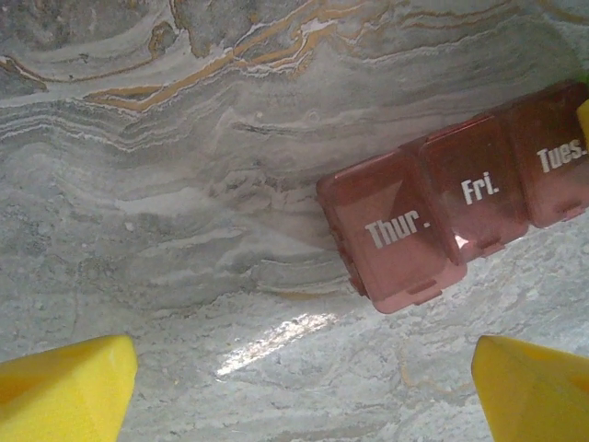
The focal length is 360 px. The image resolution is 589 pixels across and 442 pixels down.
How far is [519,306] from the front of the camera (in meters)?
0.141

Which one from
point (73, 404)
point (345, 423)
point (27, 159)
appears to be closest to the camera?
point (73, 404)

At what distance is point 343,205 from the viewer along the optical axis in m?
0.106

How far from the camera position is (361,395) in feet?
0.446

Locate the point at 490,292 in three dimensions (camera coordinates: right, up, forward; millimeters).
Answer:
(74, -27, 138)

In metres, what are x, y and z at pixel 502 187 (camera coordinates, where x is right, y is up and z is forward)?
(0.060, 0.010, 0.106)

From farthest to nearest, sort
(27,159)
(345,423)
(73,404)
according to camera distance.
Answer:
(345,423) → (27,159) → (73,404)

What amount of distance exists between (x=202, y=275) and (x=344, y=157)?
0.061 metres

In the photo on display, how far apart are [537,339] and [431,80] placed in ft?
0.366

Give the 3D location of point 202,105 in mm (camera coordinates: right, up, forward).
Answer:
(-29, 35, 110)

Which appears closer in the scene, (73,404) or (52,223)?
(73,404)

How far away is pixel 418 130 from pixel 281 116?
0.047 meters

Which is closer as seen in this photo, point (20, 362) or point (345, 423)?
point (20, 362)

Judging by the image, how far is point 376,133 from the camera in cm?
12.0

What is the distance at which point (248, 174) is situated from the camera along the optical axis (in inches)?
4.55

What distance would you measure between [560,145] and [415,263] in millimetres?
56

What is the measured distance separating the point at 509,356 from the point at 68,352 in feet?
0.314

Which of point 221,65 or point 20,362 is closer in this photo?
point 20,362

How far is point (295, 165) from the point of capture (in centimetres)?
11.7

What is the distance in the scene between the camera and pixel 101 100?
10.5cm

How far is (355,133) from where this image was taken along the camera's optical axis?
0.119 metres

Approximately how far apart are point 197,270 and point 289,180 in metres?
0.042

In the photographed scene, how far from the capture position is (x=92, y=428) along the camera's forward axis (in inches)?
3.00
